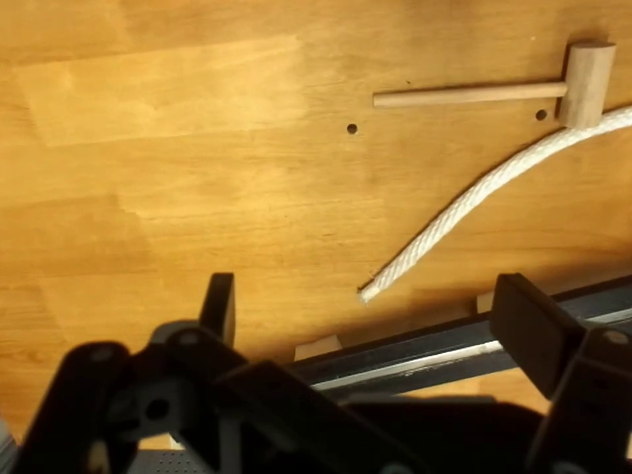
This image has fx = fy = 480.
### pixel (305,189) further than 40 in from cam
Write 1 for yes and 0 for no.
0

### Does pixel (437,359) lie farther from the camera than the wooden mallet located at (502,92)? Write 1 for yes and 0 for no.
1

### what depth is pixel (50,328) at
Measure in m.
roughly 0.583 m

